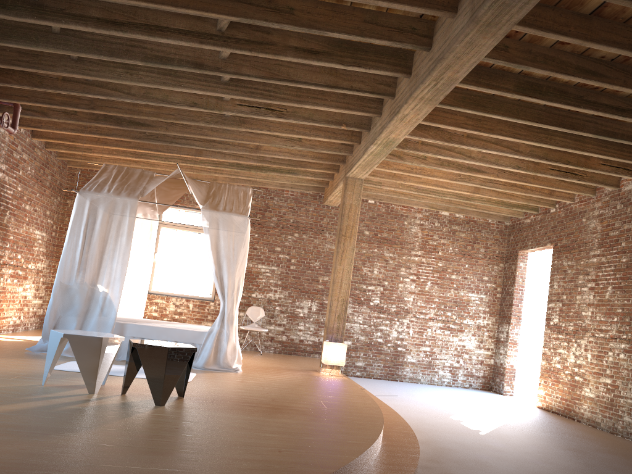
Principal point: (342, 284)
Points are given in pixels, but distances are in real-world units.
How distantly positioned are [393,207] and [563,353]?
14.7 ft

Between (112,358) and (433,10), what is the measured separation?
395 cm

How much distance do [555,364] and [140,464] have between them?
817cm

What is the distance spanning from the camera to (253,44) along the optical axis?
514 cm

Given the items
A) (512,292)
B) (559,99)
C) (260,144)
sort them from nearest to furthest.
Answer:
(559,99) → (260,144) → (512,292)

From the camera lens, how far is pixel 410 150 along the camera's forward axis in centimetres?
785

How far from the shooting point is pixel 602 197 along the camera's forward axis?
8856mm

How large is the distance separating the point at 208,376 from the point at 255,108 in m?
3.38

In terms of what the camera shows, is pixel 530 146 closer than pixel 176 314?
Yes

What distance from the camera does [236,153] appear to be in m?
9.13

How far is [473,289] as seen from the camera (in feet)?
38.6

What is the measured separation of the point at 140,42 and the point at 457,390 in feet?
27.9

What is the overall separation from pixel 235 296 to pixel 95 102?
10.2 feet

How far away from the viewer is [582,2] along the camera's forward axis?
4.32 meters

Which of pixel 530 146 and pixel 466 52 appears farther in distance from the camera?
pixel 530 146

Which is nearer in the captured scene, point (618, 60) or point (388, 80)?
point (618, 60)

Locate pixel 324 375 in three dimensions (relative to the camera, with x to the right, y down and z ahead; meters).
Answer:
(-0.27, 1.37, 8.15)

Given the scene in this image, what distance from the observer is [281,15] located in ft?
15.1

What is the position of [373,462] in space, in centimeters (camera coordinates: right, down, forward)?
(24, 136, 415)

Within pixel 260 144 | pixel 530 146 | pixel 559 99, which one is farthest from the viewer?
pixel 260 144

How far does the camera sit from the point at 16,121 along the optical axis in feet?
23.3

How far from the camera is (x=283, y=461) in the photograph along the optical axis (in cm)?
329

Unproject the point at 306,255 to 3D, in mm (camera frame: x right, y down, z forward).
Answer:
(-752, -578, 11124)
